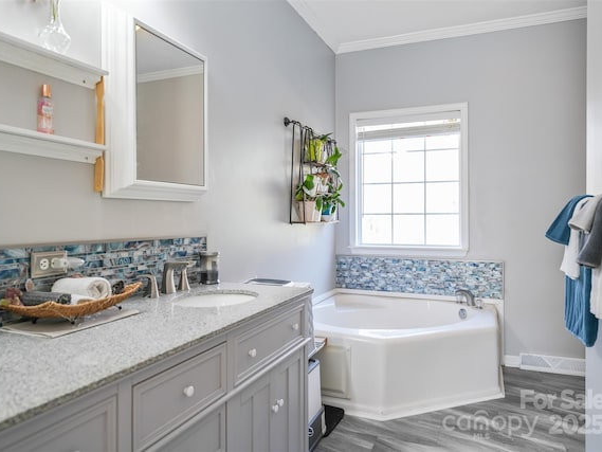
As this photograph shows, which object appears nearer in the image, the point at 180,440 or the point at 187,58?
the point at 180,440

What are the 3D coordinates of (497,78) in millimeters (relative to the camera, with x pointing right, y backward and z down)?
(1624, -3492, -1215)

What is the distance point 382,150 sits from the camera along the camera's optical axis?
390 cm

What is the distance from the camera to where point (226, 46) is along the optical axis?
7.34 ft

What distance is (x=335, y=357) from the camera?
2.68 metres

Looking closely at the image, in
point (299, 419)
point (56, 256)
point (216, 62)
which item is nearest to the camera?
point (56, 256)

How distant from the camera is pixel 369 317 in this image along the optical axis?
3.65 metres

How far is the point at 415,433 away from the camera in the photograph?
7.77 feet

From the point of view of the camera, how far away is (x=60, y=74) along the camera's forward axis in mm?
1265

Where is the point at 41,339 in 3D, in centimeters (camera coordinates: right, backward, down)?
(-64, -102, 28)

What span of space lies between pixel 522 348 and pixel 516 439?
4.28 feet

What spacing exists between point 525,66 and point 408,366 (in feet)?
8.43

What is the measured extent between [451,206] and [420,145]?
2.01 ft

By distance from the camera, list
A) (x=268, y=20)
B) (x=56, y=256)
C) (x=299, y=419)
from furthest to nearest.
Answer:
(x=268, y=20) → (x=299, y=419) → (x=56, y=256)

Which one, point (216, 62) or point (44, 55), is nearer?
point (44, 55)

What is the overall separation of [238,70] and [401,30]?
6.28 ft

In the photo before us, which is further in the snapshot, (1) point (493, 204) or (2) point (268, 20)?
(1) point (493, 204)

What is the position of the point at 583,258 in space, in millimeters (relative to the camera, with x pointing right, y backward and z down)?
(1084, -1631, 126)

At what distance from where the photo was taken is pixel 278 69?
2833 millimetres

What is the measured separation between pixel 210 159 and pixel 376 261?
7.22 ft

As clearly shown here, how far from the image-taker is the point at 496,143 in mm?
3495

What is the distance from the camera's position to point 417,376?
105 inches

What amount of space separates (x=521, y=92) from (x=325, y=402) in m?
2.84
